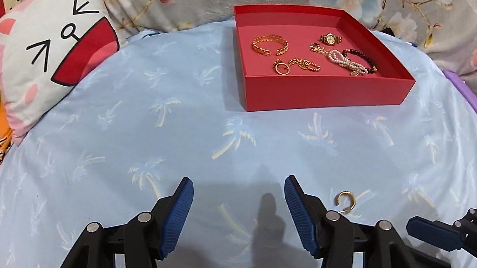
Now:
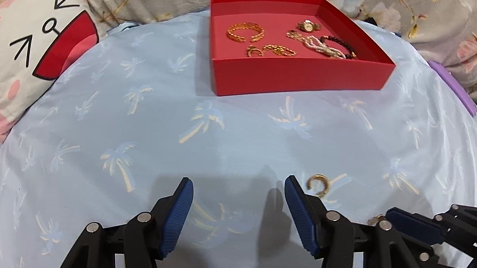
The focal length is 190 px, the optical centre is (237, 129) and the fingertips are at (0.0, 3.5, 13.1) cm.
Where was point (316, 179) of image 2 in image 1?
[343, 196]
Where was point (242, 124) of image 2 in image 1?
[273, 141]
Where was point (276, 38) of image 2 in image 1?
[301, 51]
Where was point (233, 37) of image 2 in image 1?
[258, 50]
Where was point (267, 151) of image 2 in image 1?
[298, 168]
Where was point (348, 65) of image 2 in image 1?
[370, 82]
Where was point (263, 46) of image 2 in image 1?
[289, 60]
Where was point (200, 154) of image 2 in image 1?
[233, 170]
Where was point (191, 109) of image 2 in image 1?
[221, 125]
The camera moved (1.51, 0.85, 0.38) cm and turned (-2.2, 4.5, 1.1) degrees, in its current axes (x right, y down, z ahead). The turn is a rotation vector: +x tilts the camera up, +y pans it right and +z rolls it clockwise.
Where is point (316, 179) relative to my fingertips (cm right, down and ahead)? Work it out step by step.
Match in image 1: (343, 196)
Lens distortion: too large to triangulate
Depth: about 13.7 cm
Right of the camera: about 6.2 cm
Down from the camera: about 4.0 cm
From the fingertips = (right, down, depth) - fingertips = (6.2, 4.0, 13.7) - (0.0, 3.5, 13.1) = (6.2, 0.5, 0.6) cm
Is that point where the fingertips would close? no
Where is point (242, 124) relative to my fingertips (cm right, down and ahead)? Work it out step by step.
Match in image 1: (273, 141)
Lens distortion: small
Without the rotation = (273, 141) rotated by (2.2, -4.5, -1.1) degrees = (258, 133)
Disparity in x = 258 - 242 = 16 px
Pixels from centre = 258 - 237 = 21 px
Depth = (focal length * move right - pixels from centre * move ahead) / disparity = (190 * 1.51 - 21 * 0.38) / 16 = (286.9 - 7.98) / 16 = 278.92 / 16 = 17.4 cm
Right of the camera = (x - centre x) * depth / focal length = (242 - 237) * 17.4 / 190 = 0.5 cm
Down from the camera = (y - centre y) * depth / focal length = (124 - 129) * 17.4 / 190 = -0.5 cm
From the fingertips = (right, down, depth) - fingertips = (0.5, -0.5, 17.4) - (0.0, 3.5, 13.1) = (0.5, -4.0, 4.3) cm
Is that point where the fingertips would close? no
